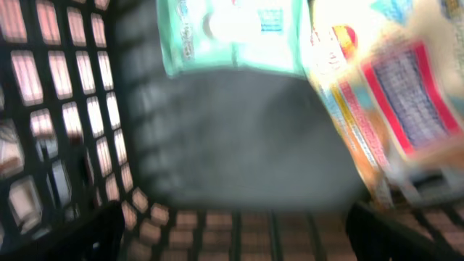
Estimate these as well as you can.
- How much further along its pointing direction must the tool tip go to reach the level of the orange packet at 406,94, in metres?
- Roughly 0.112 metres
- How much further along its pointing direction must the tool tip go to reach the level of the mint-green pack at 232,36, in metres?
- Roughly 0.125 metres
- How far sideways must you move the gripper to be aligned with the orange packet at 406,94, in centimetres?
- 14.0 centimetres right
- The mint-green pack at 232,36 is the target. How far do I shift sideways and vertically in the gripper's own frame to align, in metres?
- 0.001 metres left, 0.058 metres up
